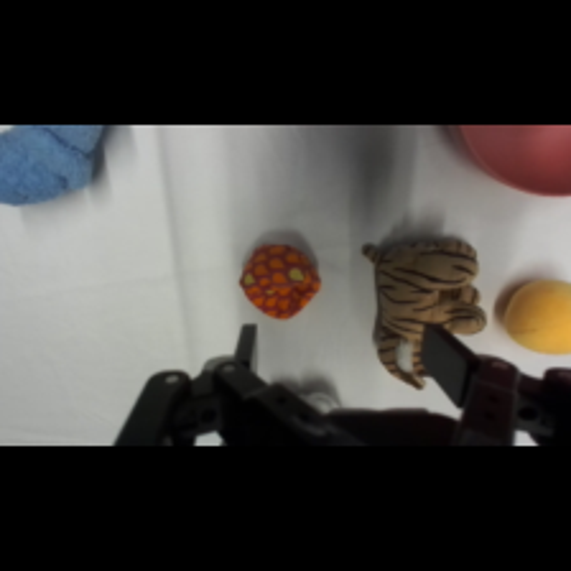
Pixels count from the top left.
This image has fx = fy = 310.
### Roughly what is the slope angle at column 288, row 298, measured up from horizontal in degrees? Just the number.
22

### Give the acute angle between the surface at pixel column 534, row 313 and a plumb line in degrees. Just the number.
35

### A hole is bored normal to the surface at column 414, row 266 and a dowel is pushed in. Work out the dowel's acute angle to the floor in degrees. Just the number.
38

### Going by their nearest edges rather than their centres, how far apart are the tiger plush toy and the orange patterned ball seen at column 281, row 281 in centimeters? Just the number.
4.5

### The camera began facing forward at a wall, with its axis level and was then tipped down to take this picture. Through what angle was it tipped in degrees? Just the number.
72

